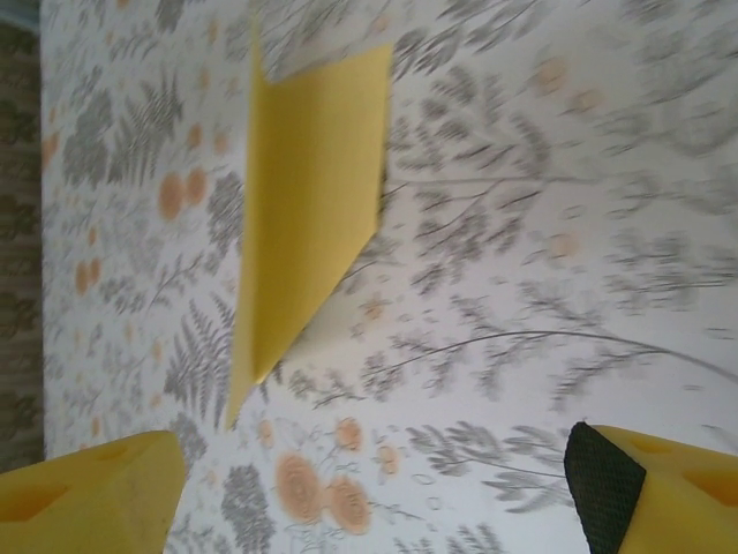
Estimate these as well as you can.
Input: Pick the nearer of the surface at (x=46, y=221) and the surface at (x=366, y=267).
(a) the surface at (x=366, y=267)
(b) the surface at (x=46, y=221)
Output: a
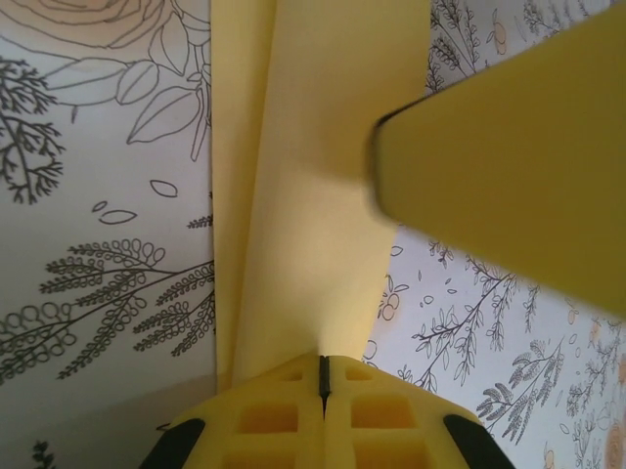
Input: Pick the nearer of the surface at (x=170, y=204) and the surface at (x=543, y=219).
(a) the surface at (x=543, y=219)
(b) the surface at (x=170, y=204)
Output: a
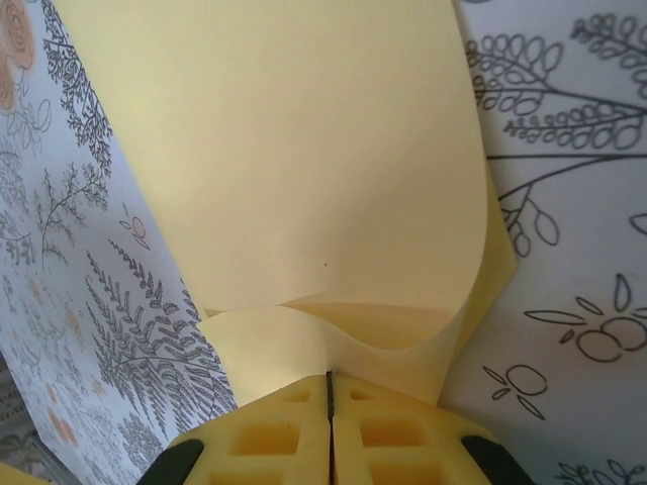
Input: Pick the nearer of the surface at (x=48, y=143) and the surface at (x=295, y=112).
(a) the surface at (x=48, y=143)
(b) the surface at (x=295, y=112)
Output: b
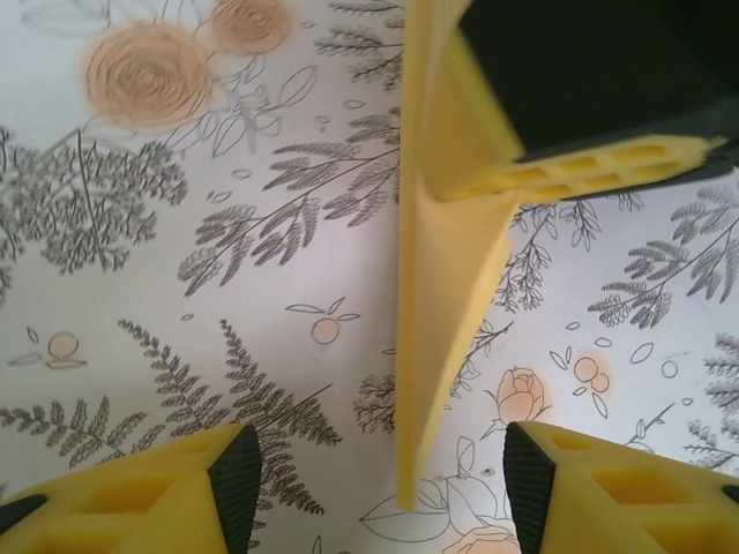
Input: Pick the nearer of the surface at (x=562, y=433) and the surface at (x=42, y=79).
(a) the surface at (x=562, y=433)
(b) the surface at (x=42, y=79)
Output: a
